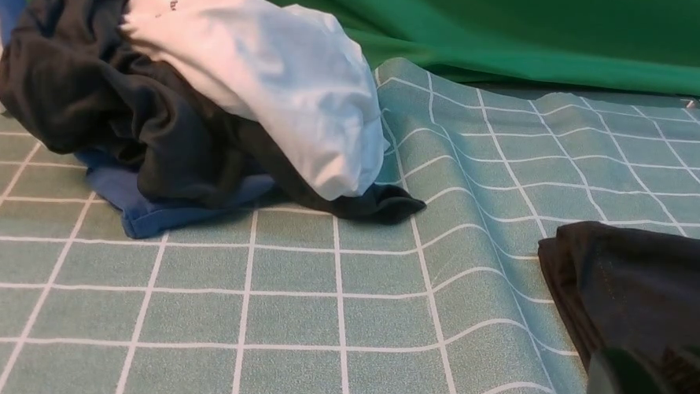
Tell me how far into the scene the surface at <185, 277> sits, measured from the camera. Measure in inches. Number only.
14.3
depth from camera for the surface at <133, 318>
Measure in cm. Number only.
33.5
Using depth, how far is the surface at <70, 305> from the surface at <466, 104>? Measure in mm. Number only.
349
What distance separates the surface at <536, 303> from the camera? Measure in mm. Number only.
371
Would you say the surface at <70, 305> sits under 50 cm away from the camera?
yep
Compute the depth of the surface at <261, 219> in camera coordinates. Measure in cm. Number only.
41.4
